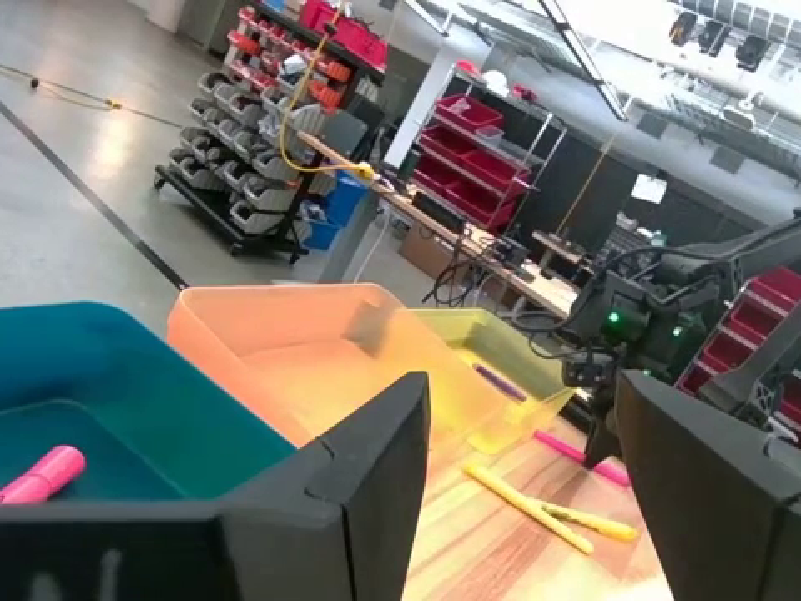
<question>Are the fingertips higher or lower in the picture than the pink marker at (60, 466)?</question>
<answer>higher</answer>
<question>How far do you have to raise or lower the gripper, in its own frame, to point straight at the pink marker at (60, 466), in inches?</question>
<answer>4.4 down</answer>
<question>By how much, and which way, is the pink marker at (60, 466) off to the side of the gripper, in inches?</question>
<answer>8.6 left</answer>
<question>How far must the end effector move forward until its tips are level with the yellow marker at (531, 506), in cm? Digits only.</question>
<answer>30.5</answer>
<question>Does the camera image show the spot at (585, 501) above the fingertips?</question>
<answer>no</answer>
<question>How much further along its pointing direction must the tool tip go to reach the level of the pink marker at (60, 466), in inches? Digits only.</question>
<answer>4.9</answer>
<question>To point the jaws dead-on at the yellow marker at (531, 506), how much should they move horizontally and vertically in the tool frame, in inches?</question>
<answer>1.5 right / 11.3 down</answer>
